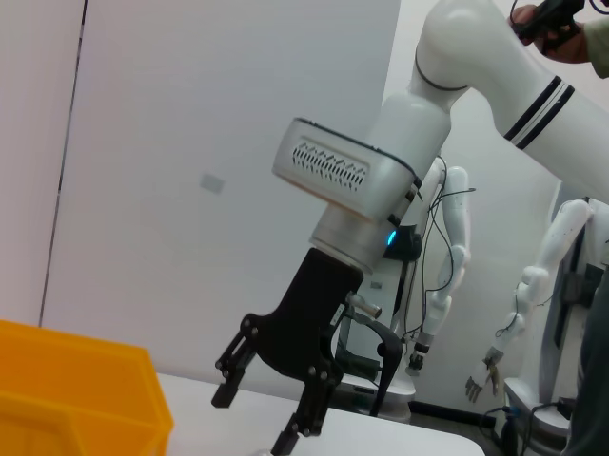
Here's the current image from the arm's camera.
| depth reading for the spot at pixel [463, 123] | 2.6 m |
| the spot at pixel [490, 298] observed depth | 2.7 m |
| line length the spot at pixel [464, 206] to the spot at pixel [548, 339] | 0.7 m |
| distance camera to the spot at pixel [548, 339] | 2.5 m |
